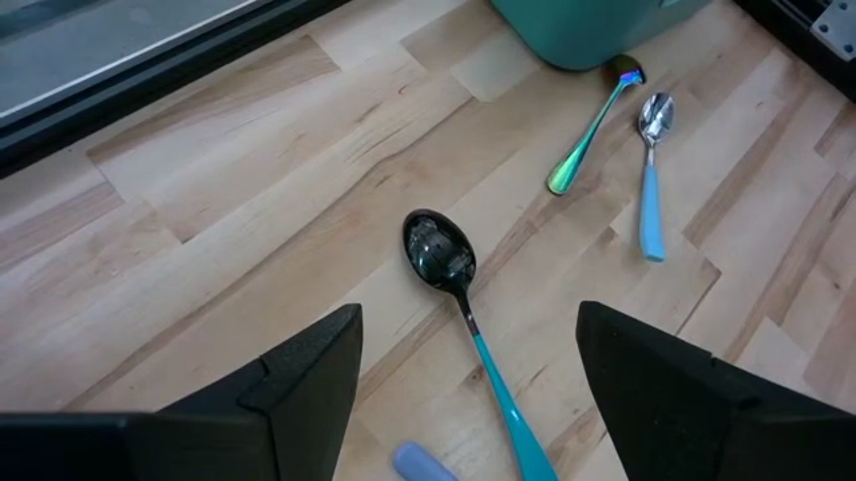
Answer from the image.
quick one: does the teal-handled spoon seen at (438, 249) move right or left to get to the iridescent green spoon seen at (625, 66)?
Answer: right
Imagine someone sliding the blue handle seen at (652, 245) over to the teal-handled spoon seen at (438, 249). Right or left, in the image?
Answer: left
On the screen, to get to the teal-handled spoon seen at (438, 249), which vertical direction does the iridescent green spoon seen at (625, 66) need to take?
Answer: down
In the picture, do the jaws of the gripper sit to the left or to the right of the teal handle seen at (530, 461)?
Answer: left
Compared with the teal handle seen at (530, 461), is the iridescent green spoon seen at (625, 66) closer to the camera or farther from it?
Answer: farther
For moving the teal-handled spoon seen at (438, 249) to the teal handle seen at (530, 461), state the direction in the image: up or down.
Answer: down
Is advancing the gripper 0.4 meters too little to take its fingertips up to the blue handle seen at (652, 245)?
Answer: no
